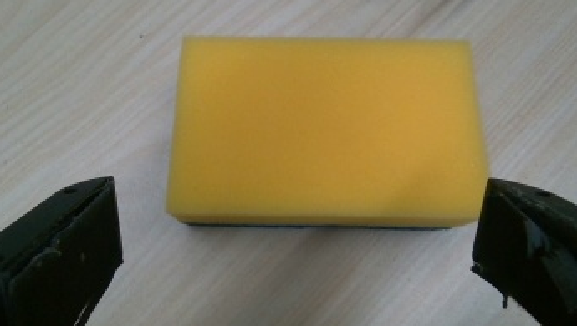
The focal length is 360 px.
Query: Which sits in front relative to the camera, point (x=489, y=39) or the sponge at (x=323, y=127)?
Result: sponge at (x=323, y=127)
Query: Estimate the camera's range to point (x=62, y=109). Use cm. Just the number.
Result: 16.4
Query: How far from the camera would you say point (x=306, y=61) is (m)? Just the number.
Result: 0.139
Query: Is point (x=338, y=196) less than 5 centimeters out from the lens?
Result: no
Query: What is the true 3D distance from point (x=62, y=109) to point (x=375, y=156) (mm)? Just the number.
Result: 142
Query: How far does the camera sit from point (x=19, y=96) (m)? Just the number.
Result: 0.165
